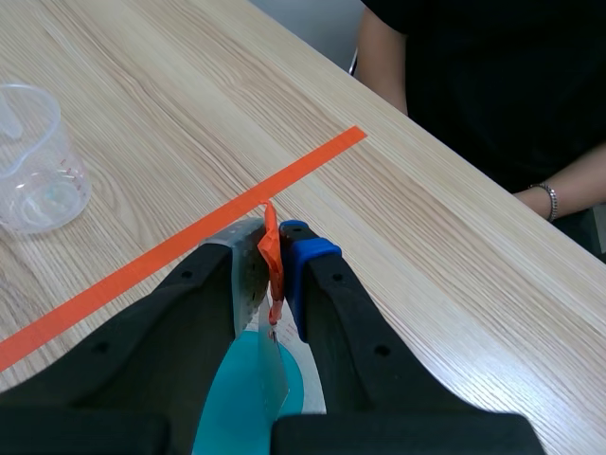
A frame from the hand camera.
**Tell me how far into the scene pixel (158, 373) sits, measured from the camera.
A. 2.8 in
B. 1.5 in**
A

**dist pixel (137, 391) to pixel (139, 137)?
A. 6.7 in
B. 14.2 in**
B

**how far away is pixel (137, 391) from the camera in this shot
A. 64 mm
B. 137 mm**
A

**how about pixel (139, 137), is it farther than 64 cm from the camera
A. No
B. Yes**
A

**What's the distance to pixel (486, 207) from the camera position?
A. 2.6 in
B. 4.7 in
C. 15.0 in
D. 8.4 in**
C

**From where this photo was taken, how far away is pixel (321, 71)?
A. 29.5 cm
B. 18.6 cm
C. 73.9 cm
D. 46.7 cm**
D

